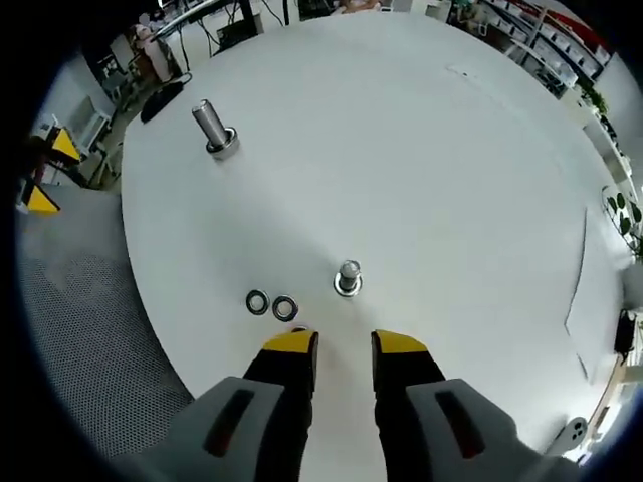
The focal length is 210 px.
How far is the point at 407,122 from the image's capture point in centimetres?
19.9

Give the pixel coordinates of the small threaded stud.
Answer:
(348, 278)

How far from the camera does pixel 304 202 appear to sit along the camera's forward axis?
17.0 cm

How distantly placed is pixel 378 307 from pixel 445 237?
0.261 ft

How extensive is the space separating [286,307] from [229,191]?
11.8 cm

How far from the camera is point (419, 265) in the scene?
0.501 feet

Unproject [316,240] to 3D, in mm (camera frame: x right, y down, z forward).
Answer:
(-14, 0, 160)

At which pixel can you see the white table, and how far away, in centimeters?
(422, 171), 17.8 centimeters

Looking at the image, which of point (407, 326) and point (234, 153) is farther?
point (234, 153)

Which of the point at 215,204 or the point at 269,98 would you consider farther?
the point at 269,98

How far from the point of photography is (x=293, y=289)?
0.491 feet

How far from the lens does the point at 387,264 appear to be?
154mm

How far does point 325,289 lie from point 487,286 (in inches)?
5.41

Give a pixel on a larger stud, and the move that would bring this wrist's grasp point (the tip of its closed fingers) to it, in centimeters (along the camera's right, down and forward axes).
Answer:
[213,129], offset (-12.6, -15.9, 2.7)

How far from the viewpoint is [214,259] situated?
0.158m

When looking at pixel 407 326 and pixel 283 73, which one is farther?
pixel 283 73

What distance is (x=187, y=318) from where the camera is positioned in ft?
0.467

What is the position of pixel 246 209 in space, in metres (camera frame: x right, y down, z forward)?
(-0.077, -0.026, 0.170)

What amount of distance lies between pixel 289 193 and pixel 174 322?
0.162 metres

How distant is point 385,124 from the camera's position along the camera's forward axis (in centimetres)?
19.7
